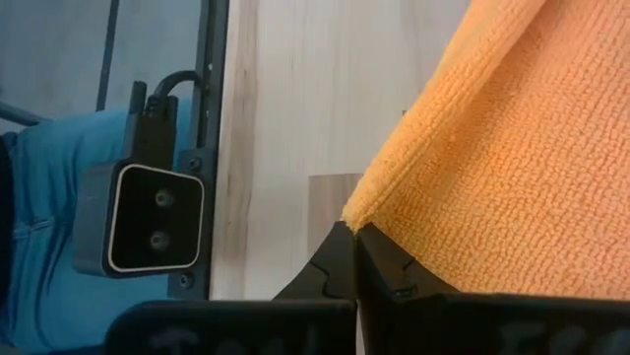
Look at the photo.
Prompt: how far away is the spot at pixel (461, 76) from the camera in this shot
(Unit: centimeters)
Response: ~10.7 cm

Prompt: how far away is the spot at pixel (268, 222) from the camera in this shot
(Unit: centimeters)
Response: ~15.9 cm

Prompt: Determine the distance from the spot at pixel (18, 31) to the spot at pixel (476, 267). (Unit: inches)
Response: ~82.7 in

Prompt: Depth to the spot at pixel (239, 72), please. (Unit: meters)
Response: ~0.181 m

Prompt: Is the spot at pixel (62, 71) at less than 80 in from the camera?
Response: Yes

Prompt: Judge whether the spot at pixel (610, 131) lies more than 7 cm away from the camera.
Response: Yes

